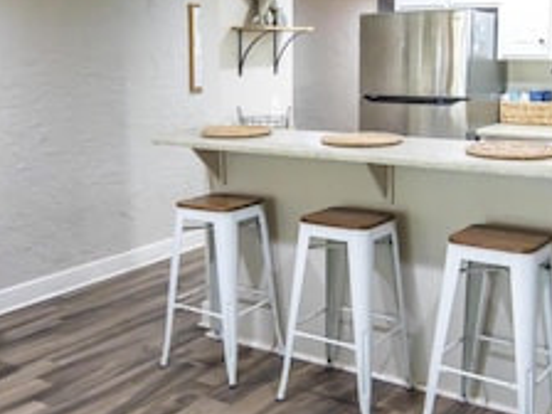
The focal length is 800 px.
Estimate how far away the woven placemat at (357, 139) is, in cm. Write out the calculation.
Edges: (320, 140), (403, 140)
True size ≈ 34.2 cm
Apparent size = 403 - 320 = 83 px
Depth = focal length · true size / apparent size = 800 · 34.2 / 83 = 329.6 cm
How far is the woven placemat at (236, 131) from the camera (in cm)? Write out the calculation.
Edges: (200, 131), (271, 131)
True size ≈ 32.3 cm
Apparent size = 271 - 200 = 71 px
Depth = focal length · true size / apparent size = 800 · 32.3 / 71 = 363.9 cm
